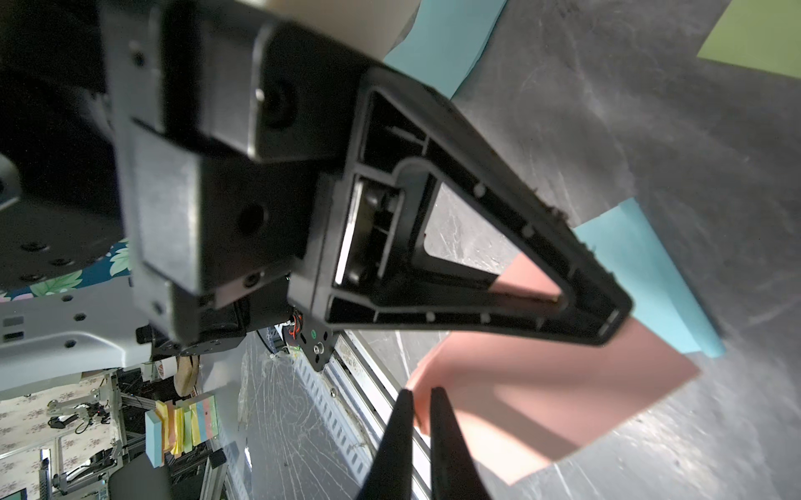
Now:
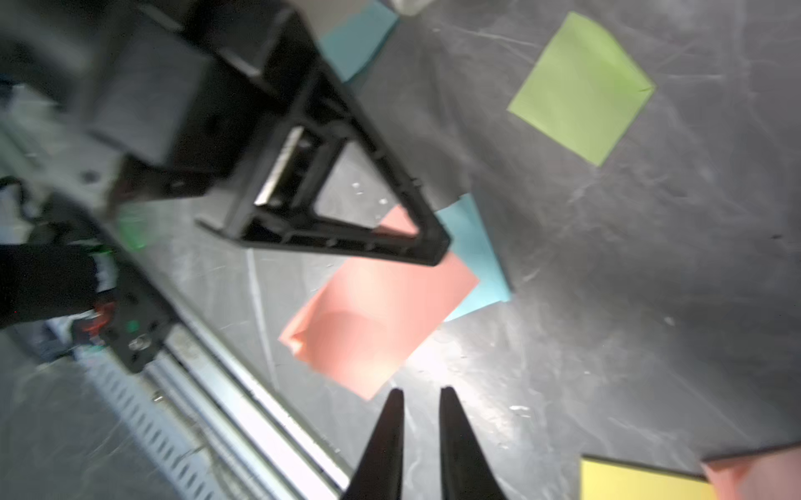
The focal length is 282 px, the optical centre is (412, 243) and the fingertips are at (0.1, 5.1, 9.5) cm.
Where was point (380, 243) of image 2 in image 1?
[501, 314]
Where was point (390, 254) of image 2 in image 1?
[521, 328]
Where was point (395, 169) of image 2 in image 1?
[512, 202]
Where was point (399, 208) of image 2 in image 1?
[529, 260]
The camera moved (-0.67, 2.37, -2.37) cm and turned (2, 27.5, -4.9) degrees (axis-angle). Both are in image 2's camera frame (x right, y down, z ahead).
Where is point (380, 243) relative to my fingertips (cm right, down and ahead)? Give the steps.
In image 1: (501, 314)
Lens distortion: small
With the camera's turn undone = (501, 314) rotated by (-2, -27.5, 4.9) degrees = (356, 324)
Shift in y = 324 − 243 = 81 px
Pixels from centre = 324 − 243 = 81 px
Depth = (focal length × move down − pixels from centre × move ahead) ÷ shift = (282 × 2.37 − 81 × (-2.37)) ÷ 81 = (668.34 − (-191.97)) ÷ 81 = 860.31 ÷ 81 = 10.6 cm
Right of the camera = (x − centre x) × depth ÷ focal length = (380 − 412) × 10.6 ÷ 282 = -1.2 cm
Down from the camera = (y − centre y) × depth ÷ focal length = (243 − 243) × 10.6 ÷ 282 = 0.0 cm
Offset = (right, down, depth) − fingertips = (-1.2, 0.0, 10.6) − (0.1, 5.1, 9.5) = (-1.3, -5.1, 1.1) cm
Between the fingers? no
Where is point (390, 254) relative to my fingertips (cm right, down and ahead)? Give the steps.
In image 1: (521, 328)
Lens distortion: small
With the camera's turn undone = (521, 328) rotated by (-2, -27.5, 4.9) degrees = (373, 337)
Shift in y = 337 − 254 = 83 px
Pixels from centre = 337 − 243 = 94 px
Depth = (focal length × move down − pixels from centre × move ahead) ÷ shift = (282 × 2.37 − 94 × (-2.37)) ÷ 83 = (668.34 − (-222.78)) ÷ 83 = 891.12 ÷ 83 = 10.7 cm
Right of the camera = (x − centre x) × depth ÷ focal length = (390 − 412) × 10.7 ÷ 282 = -0.8 cm
Down from the camera = (y − centre y) × depth ÷ focal length = (254 − 243) × 10.7 ÷ 282 = 0.4 cm
Offset = (right, down, depth) − fingertips = (-0.8, 0.4, 10.7) − (0.1, 5.1, 9.5) = (-0.9, -4.7, 1.2) cm
Between the fingers? no
